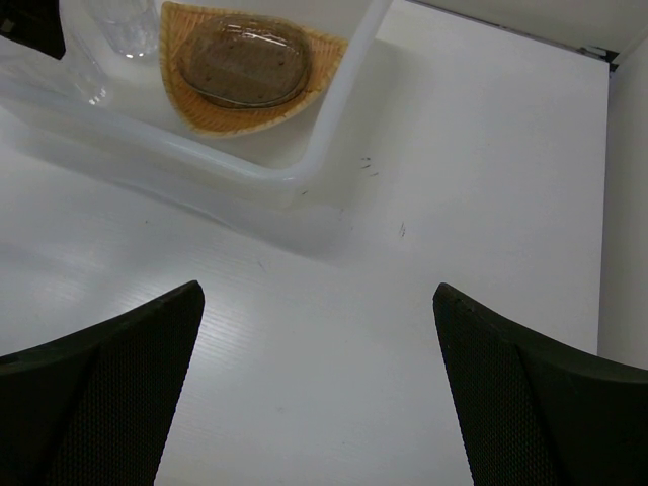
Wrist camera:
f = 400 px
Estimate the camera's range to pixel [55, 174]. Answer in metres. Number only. 0.429
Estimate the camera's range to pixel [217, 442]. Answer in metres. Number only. 0.352
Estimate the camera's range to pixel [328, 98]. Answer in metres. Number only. 0.352
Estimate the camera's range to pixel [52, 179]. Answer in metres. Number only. 0.426
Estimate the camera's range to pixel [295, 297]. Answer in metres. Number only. 0.406
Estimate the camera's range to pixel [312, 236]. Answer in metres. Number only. 0.432
